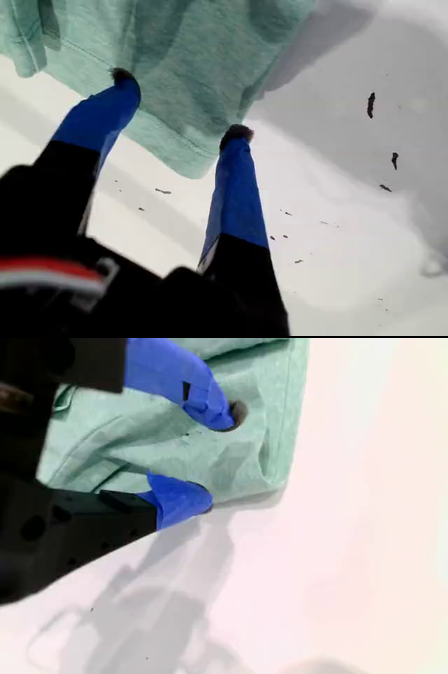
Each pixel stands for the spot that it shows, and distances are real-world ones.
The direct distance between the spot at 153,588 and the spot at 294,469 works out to 9 cm.
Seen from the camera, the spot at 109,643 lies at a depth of 14 cm.
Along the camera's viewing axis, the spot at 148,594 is 14 cm out.
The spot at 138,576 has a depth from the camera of 14 cm.
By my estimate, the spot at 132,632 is 13 cm from the camera.
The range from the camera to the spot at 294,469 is 13 cm.
